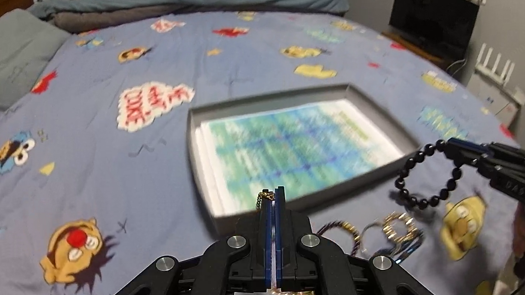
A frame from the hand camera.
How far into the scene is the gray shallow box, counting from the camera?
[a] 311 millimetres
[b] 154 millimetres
[a]
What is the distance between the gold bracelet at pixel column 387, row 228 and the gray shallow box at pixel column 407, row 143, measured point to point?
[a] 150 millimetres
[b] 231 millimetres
[a]
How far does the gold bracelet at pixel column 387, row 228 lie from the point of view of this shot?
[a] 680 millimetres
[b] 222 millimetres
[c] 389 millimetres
[b]
